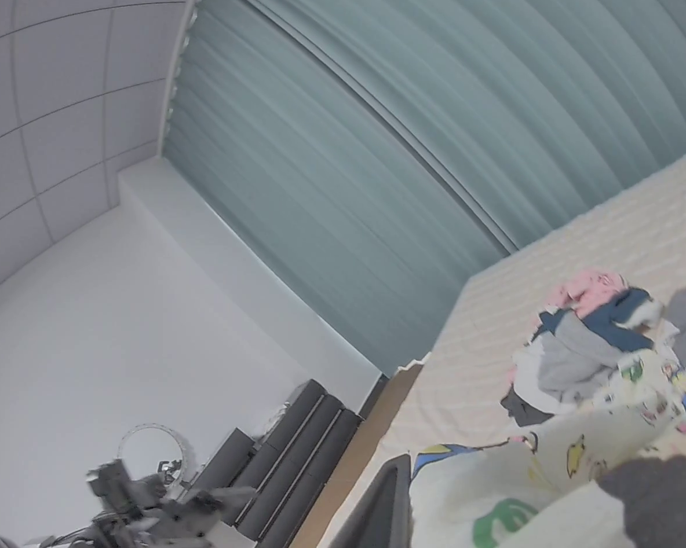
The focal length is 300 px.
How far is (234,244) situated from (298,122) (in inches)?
47.79

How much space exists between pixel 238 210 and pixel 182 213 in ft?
1.687

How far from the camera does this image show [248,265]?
8.142 feet

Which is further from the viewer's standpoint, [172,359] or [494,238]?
[172,359]

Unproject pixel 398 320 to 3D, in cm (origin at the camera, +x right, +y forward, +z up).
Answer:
(39.1, 209.9, -33.0)

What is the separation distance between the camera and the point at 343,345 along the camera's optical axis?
8.247ft

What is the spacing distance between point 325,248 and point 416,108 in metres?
1.103

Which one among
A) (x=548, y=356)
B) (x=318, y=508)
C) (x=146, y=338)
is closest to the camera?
(x=548, y=356)

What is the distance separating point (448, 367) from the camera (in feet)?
3.161

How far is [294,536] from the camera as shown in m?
1.576

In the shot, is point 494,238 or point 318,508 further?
point 318,508

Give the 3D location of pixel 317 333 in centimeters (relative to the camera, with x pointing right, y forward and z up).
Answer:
(-21.9, 246.1, -48.5)

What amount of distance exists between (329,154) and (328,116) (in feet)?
0.702

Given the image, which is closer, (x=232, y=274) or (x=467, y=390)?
(x=467, y=390)

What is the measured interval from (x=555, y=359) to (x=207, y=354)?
242.5 cm

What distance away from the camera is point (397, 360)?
2.351m

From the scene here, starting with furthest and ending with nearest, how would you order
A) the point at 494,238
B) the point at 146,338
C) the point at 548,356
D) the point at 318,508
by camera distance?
the point at 146,338 > the point at 318,508 > the point at 494,238 > the point at 548,356

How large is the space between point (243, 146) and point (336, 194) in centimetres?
79.3

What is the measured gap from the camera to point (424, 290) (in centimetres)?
184.0

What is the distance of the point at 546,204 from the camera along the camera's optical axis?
3.811ft

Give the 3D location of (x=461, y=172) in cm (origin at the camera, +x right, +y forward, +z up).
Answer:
(54.6, 132.3, 49.7)

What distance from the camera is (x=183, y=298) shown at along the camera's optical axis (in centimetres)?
244.0

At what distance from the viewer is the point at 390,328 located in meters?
2.195
